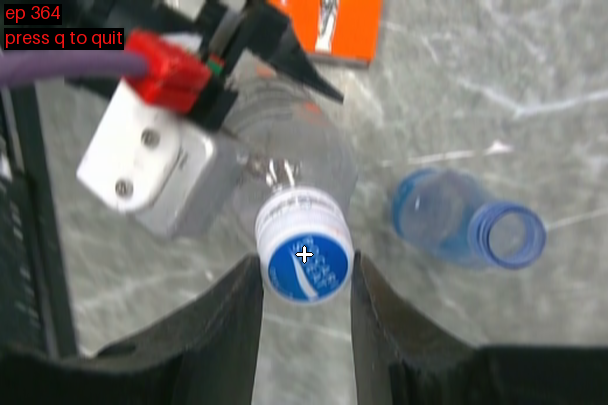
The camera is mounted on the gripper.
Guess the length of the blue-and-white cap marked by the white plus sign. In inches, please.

Roughly 1.5 in.

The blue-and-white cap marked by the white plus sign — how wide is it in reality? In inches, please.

Roughly 1.1 in.

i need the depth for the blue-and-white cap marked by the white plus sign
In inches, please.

Roughly 5.4 in.

